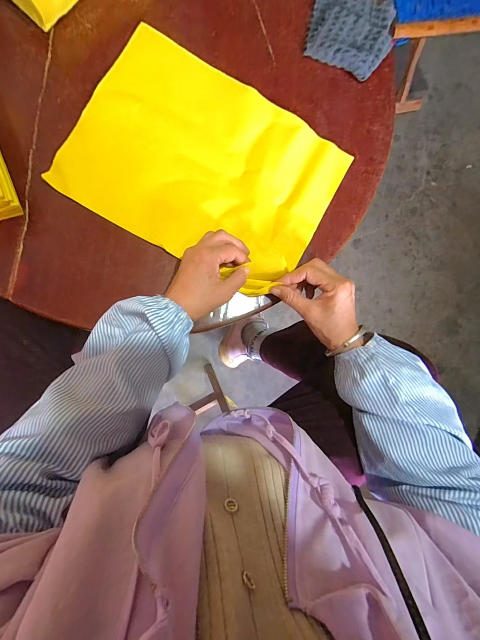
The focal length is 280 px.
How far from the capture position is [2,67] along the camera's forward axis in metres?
0.384

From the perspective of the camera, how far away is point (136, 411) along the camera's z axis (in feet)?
0.919

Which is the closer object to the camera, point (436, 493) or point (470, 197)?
point (436, 493)

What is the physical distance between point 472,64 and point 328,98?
3.694ft

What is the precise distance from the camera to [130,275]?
381 millimetres

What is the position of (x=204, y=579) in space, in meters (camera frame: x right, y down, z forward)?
(-0.023, 0.160, 0.164)

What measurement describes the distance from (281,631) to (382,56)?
677 mm

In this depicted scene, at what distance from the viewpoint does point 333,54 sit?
0.438m

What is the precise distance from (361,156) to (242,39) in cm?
24.4

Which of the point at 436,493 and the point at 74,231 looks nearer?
the point at 436,493

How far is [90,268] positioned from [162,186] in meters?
0.153

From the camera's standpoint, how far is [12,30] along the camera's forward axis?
0.381 meters

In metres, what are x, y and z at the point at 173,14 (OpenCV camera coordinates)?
(-0.099, -0.434, 0.407)

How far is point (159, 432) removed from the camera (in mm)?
243

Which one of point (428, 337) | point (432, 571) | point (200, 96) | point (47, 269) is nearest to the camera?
point (432, 571)

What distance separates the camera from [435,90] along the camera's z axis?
1100mm

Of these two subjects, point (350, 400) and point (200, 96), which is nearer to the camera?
point (350, 400)

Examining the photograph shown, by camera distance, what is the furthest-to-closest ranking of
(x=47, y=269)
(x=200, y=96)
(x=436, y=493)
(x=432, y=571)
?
(x=200, y=96) > (x=47, y=269) > (x=436, y=493) > (x=432, y=571)

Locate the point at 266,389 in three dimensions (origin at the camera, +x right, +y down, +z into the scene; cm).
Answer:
(8.1, 23.2, 91.3)

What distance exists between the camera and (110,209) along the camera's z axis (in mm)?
373

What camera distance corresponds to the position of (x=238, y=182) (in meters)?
0.410

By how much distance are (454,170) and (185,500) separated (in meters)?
1.414

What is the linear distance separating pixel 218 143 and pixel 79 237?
0.238m
